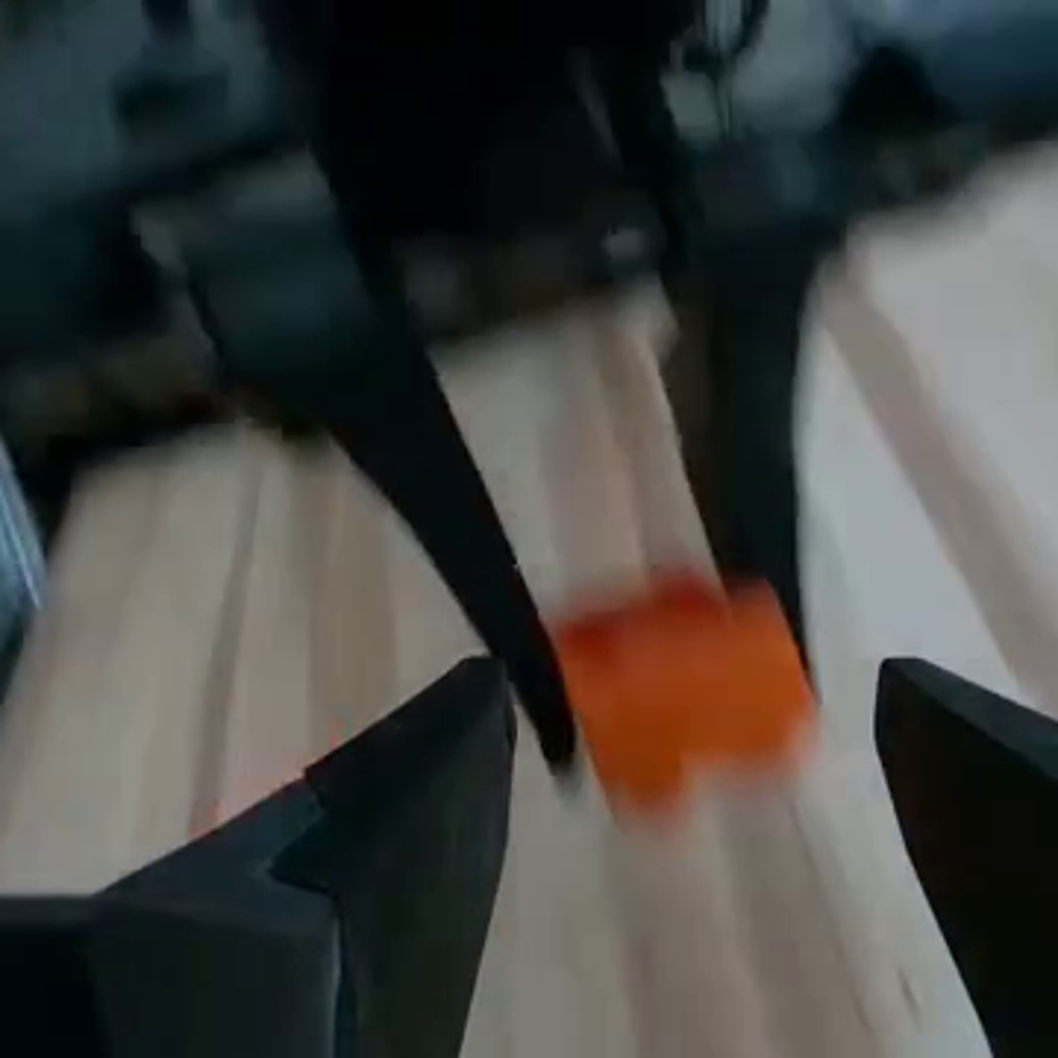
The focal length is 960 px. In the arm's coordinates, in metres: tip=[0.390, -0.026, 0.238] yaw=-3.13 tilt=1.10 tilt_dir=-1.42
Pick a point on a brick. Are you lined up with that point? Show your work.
Brick: at (677, 683)
Where the gripper would land if lowered straight down: below the picture
Error right in the picture ≈ -0.009 m
Error up in the picture ≈ 0.016 m
Picture right, in the arm's axes = (cos(yaw), sin(yaw)) = (cos(-3.13), sin(-3.13)) = (-1.000, -0.012)
Picture up, in the arm's axes = (-sin(yaw), cos(yaw)) = (0.012, -1.000)
Move = error right × picture right + error up × picture up = -0.009 × (-1.000, -0.012) + 0.016 × (0.012, -1.000) = (0.009, -0.016) m
Goal = tip + move = (0.390, -0.026) + (0.009, -0.016) = (0.399, -0.042) m
Length of the move = √(0.009² + (-0.016)²) = 0.018 m
Lined up (within 0.02 m)? 0.018 < 0.02, so yes
